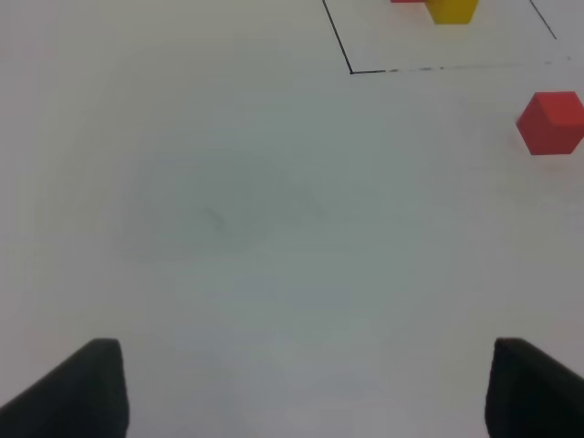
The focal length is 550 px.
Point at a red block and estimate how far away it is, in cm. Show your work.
Position in the image: (550, 125)
Endpoints: (550, 92), (550, 153)
Span in the image = 153 - 92 = 61 px
Actual span ≈ 5.3 cm
Depth = focal length × actual span / span in the image = 550 × 5.3 / 61 = 47.8 cm
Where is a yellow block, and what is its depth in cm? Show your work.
Position in the image: (459, 13)
Endpoints: (430, 12), (474, 12)
Span in the image = 474 - 430 = 44 px
Actual span ≈ 4.5 cm
Depth = focal length × actual span / span in the image = 550 × 4.5 / 44 = 56.2 cm
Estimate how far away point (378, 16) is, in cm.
58.3
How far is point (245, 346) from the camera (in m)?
0.366
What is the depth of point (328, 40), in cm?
55.5
